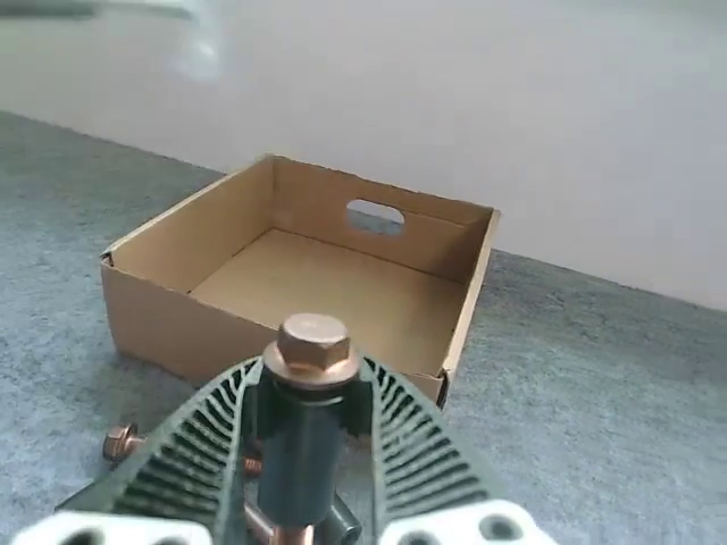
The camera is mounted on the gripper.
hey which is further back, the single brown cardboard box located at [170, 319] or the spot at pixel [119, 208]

the spot at pixel [119, 208]

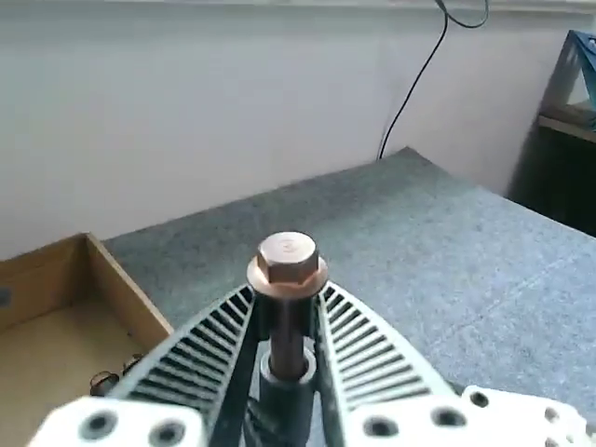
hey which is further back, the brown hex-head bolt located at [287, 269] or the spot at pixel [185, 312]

the spot at pixel [185, 312]

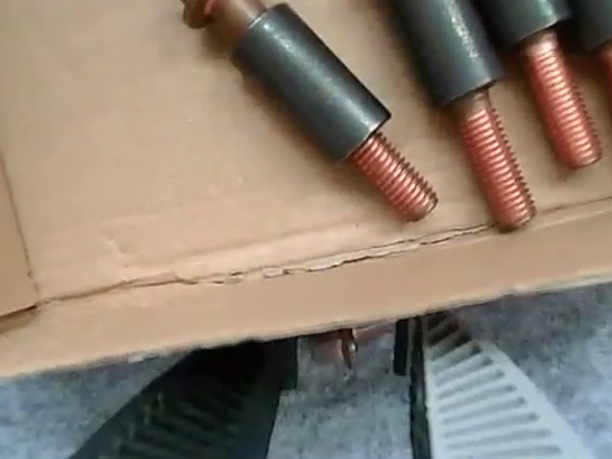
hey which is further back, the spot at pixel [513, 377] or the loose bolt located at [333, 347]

the loose bolt located at [333, 347]

